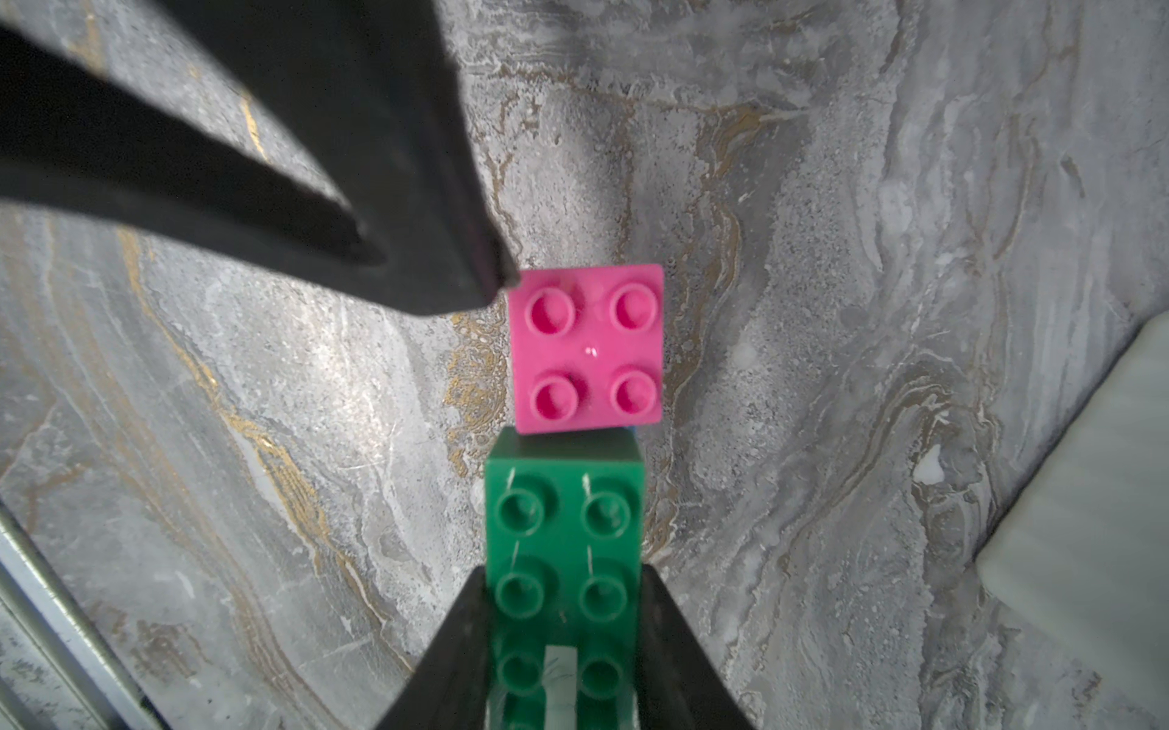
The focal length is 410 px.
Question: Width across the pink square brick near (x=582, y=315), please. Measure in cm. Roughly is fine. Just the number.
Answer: 3

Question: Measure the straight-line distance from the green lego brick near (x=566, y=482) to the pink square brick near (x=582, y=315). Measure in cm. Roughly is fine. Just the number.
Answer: 3

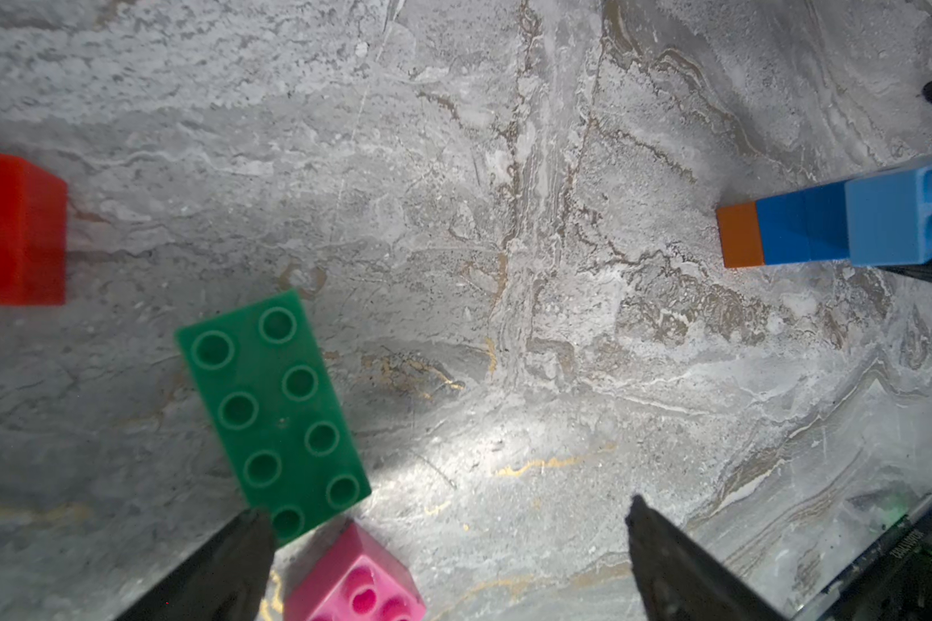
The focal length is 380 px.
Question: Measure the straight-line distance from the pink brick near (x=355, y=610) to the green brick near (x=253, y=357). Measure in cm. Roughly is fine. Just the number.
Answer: 8

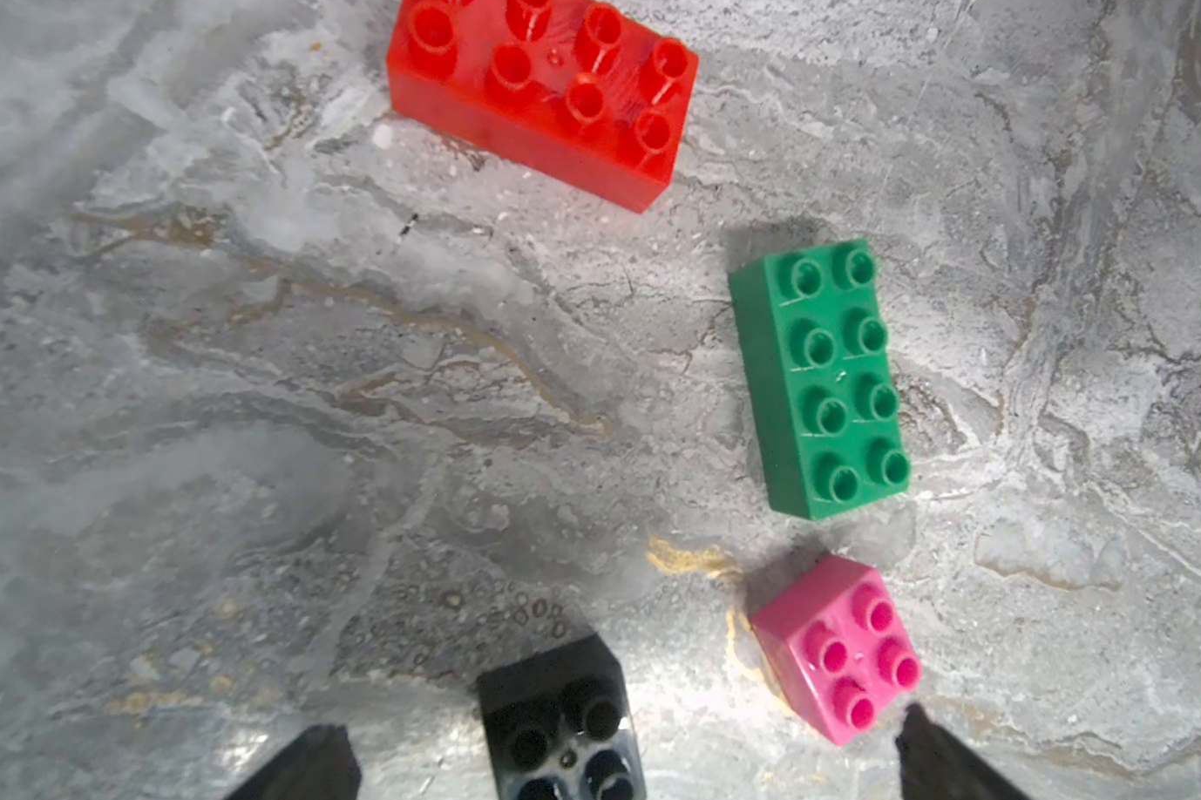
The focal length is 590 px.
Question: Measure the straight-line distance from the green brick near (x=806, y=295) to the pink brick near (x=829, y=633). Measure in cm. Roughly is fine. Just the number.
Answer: 8

